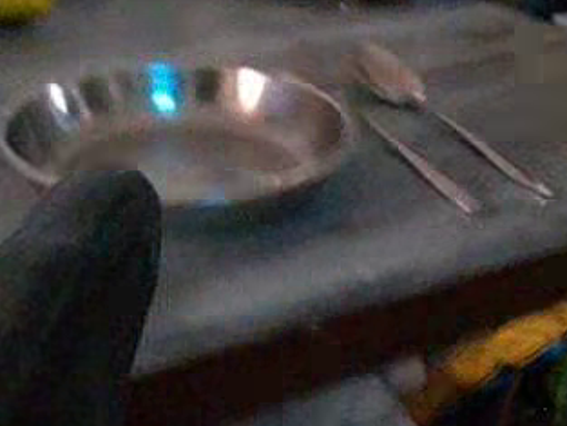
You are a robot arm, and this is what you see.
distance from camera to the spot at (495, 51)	56.3 cm
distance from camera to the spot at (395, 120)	41.8 cm
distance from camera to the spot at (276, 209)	29.7 cm
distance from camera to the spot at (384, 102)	44.1 cm
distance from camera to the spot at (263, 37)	56.1 cm
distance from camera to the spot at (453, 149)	38.8 cm
